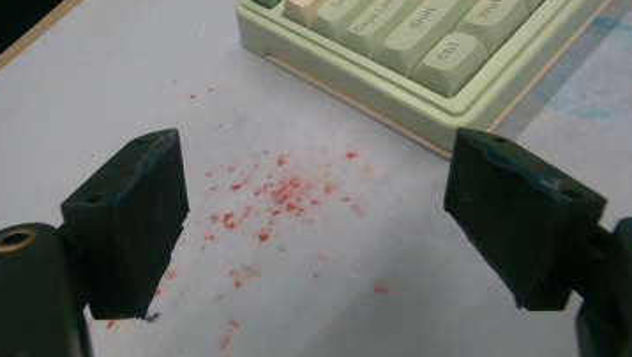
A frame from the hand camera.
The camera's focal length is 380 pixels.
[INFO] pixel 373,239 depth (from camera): 5.6 inches
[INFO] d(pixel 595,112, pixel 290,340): 5.3 inches
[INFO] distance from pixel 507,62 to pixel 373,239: 3.1 inches
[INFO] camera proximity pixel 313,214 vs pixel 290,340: pixel 290,340
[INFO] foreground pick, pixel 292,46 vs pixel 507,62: pixel 507,62
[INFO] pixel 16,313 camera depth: 2.1 inches
